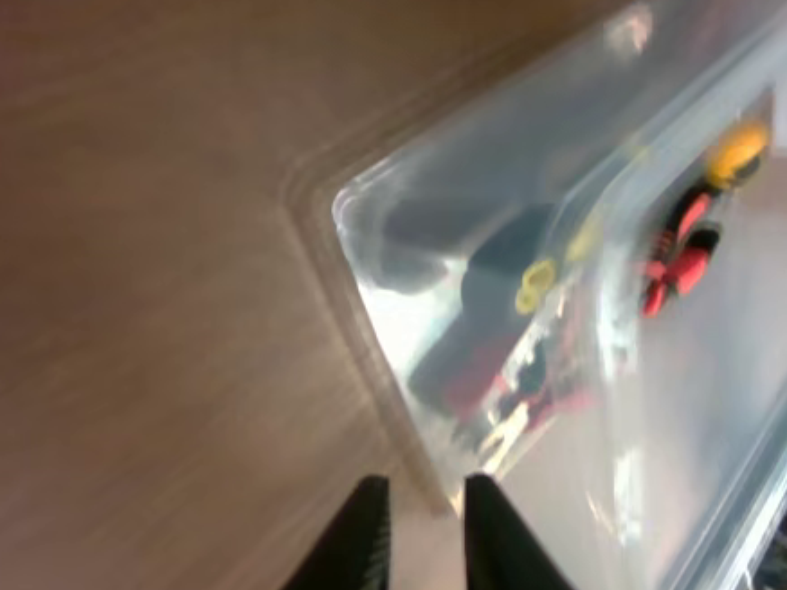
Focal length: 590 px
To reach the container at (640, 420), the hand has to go right.
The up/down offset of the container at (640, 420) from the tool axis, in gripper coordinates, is 16 cm down.
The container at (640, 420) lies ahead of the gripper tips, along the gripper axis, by 22 cm.
